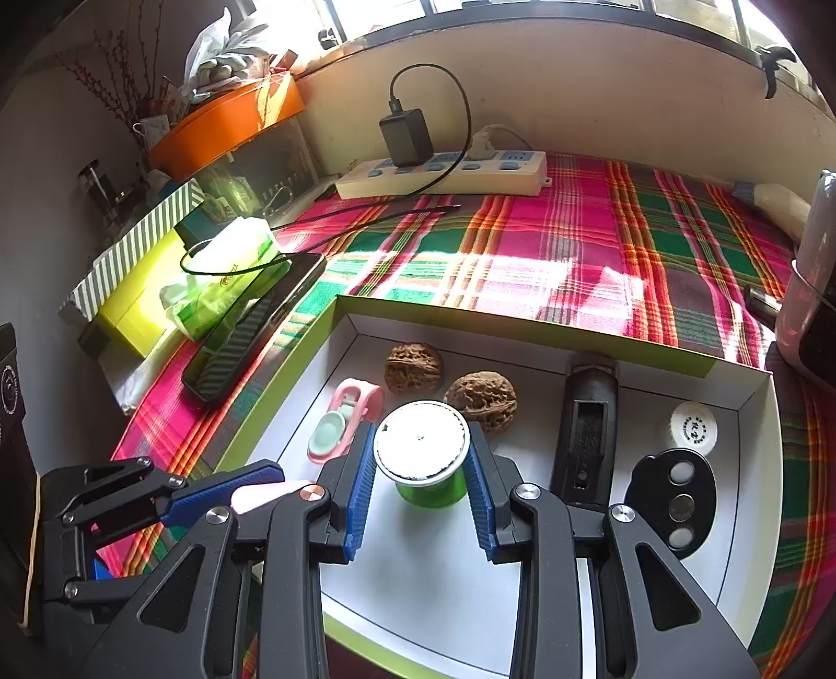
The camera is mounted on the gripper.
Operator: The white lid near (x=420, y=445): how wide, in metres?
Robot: 0.033
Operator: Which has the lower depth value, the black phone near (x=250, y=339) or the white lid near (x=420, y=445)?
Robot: white lid
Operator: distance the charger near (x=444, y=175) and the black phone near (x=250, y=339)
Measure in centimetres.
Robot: 24.1
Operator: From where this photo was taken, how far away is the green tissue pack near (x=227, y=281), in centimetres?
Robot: 26.6
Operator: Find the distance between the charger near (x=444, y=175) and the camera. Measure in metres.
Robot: 0.291
